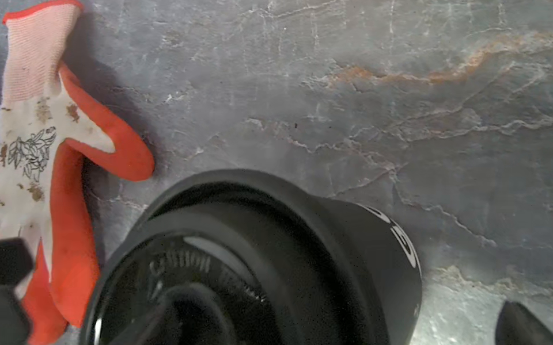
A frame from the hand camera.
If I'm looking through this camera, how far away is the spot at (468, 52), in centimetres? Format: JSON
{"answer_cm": 18.1}
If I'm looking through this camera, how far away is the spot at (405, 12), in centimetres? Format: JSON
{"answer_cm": 19.6}
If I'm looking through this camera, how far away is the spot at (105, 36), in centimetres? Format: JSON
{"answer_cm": 30.1}
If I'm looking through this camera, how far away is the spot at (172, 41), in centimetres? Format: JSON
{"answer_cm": 27.2}
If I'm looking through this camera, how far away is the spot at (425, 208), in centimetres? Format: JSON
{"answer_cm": 19.0}
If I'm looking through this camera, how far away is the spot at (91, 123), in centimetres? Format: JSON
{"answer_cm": 26.8}
